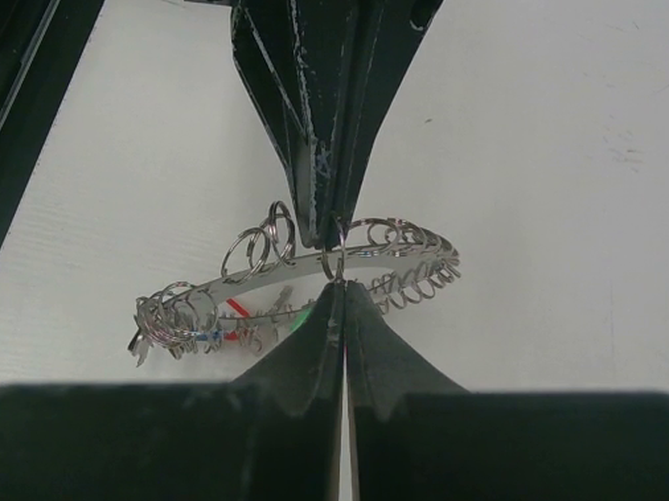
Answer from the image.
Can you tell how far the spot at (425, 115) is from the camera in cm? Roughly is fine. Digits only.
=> 43
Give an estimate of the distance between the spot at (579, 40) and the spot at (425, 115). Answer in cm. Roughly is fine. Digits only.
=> 21
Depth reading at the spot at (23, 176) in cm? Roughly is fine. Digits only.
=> 35
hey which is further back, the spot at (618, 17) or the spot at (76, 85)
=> spot at (618, 17)
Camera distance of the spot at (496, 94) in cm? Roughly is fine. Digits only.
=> 46
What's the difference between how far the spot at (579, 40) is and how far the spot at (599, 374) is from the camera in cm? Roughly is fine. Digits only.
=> 10
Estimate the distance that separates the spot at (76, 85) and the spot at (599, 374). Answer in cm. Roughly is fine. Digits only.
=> 45
